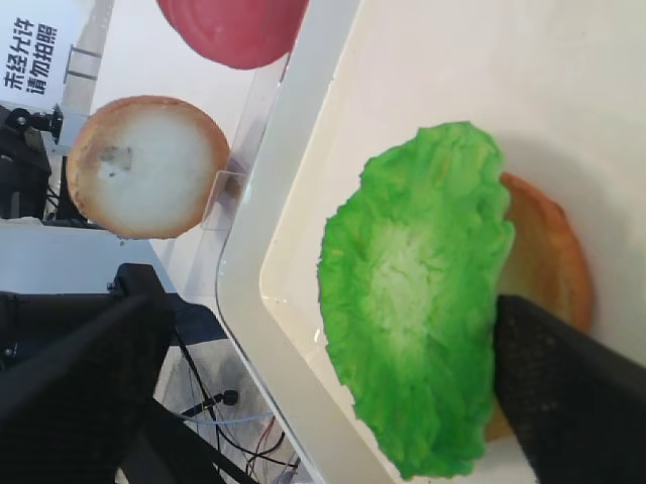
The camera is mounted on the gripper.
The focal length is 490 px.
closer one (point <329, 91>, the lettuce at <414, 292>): the lettuce at <414, 292>
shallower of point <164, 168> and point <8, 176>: point <164, 168>
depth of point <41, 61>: 2.418 m
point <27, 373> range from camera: 0.082 m
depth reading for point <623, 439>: 0.074 m
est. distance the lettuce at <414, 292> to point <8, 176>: 2.857 m
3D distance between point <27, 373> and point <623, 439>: 0.094 m
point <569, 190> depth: 0.170 m
